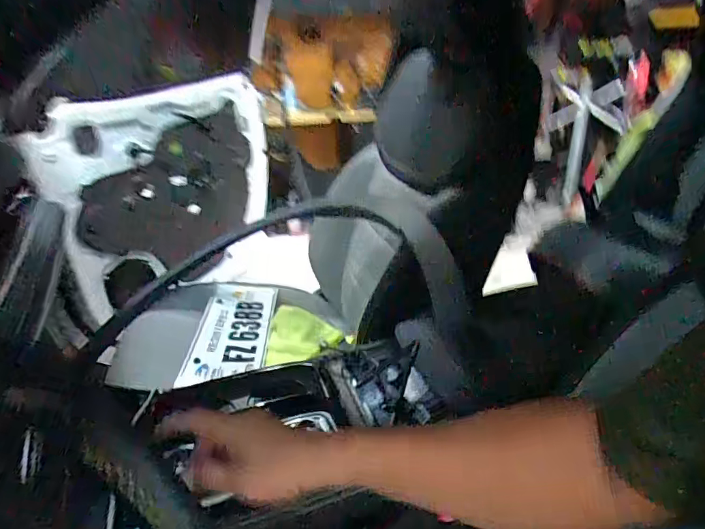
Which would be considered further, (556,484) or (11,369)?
(11,369)

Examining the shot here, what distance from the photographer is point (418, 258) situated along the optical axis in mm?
745

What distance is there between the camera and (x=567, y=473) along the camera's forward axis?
1.142 ft

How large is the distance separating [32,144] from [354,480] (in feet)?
4.23

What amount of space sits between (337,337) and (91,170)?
912mm

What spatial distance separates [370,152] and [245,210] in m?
1.20

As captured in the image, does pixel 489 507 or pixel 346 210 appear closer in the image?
pixel 489 507

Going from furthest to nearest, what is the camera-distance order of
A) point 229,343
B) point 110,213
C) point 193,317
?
point 110,213 > point 193,317 > point 229,343

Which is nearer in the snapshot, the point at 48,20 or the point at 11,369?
the point at 11,369

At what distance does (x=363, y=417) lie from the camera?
629 millimetres

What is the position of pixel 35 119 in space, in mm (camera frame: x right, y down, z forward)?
(-789, -361, 1268)

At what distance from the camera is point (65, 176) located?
135.7 cm

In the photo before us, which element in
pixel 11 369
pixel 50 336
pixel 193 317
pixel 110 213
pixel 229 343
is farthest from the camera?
pixel 110 213

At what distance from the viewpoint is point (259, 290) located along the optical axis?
1.17m

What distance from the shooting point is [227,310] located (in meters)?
1.09

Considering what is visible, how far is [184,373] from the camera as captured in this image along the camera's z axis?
0.93 metres

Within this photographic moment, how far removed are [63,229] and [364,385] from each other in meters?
1.03

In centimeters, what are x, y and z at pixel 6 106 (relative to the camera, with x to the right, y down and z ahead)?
(-81.7, -37.4, 120.9)

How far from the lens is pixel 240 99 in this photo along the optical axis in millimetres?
2032

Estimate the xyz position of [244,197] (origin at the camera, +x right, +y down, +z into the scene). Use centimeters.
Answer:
(-47.0, -29.5, 216.9)

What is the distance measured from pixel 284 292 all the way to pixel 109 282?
21.73 inches

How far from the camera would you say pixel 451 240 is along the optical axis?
743mm

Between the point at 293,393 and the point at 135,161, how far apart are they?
1.12m
